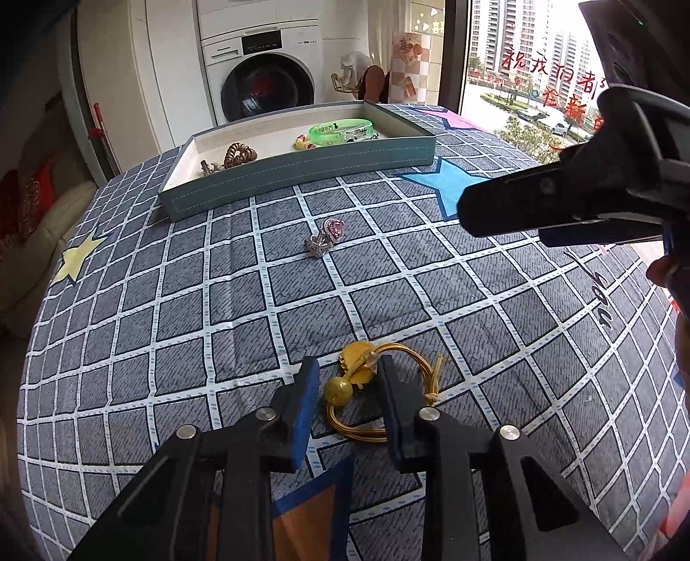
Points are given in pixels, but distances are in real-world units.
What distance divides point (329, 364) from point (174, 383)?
91mm

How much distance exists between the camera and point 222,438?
0.214 feet

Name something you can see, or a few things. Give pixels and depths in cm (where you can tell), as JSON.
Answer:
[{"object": "washing machine", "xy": [263, 82], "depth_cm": 91.2}, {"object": "teal tray", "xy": [298, 173], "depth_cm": 22.8}, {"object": "green bangle", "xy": [341, 130]}, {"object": "window", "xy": [539, 65]}, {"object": "brown coil hair tie", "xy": [239, 153]}, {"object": "pink heart stone", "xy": [326, 235], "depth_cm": 17.9}]

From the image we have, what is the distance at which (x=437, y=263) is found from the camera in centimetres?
17.1

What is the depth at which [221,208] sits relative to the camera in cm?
22.3

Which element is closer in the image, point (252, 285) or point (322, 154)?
point (252, 285)

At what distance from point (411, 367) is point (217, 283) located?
0.438 ft

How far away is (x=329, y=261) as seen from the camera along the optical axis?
175 mm

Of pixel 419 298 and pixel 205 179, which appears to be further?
pixel 205 179

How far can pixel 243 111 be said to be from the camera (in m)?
1.031

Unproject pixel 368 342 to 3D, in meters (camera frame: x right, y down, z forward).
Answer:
(0.010, 0.024, 0.134)

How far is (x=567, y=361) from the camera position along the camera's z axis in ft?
0.399

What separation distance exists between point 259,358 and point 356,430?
0.062 metres

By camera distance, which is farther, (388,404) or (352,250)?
(352,250)

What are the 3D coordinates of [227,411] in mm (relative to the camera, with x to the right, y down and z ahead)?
(-60, 58, 114)

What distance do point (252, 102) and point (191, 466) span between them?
56.75 inches

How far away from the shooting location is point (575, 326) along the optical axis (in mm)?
136

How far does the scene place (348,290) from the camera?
0.159 m
